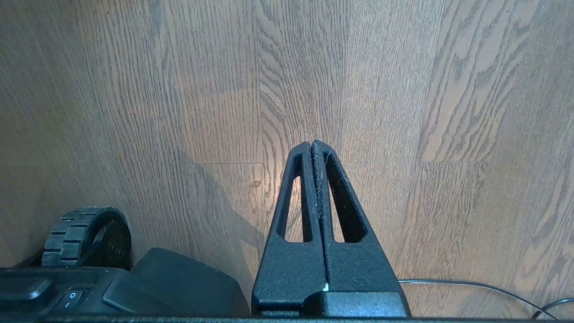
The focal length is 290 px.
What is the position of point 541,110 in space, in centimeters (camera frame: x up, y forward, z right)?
(8.2, 43.0, 38.2)

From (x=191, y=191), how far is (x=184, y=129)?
111 millimetres

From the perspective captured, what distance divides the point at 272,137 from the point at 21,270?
355 millimetres

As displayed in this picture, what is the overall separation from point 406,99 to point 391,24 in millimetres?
105

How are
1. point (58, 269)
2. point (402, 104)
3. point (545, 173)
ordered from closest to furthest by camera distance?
point (58, 269), point (402, 104), point (545, 173)

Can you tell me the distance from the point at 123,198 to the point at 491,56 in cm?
61.6

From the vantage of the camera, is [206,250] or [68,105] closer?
[68,105]

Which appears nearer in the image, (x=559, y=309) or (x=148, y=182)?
(x=148, y=182)

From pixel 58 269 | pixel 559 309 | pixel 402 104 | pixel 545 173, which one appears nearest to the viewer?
pixel 58 269

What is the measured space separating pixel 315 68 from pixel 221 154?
0.197 m

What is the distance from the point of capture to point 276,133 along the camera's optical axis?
0.448 meters

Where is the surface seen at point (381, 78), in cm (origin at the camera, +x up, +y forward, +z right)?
(12.2, 41.1, 13.4)

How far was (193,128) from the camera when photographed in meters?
0.448

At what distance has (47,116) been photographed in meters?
0.445

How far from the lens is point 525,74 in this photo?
1.341 ft

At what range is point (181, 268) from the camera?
46.6 centimetres

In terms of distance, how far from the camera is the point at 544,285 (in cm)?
57.6

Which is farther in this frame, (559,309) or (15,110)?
(559,309)

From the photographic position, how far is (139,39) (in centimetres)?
39.6

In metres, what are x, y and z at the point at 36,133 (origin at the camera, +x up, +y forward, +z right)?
(0.048, 0.456, -0.396)

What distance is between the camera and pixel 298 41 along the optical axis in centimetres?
39.4

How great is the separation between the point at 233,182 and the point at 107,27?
0.927ft

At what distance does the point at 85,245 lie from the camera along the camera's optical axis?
0.412 meters
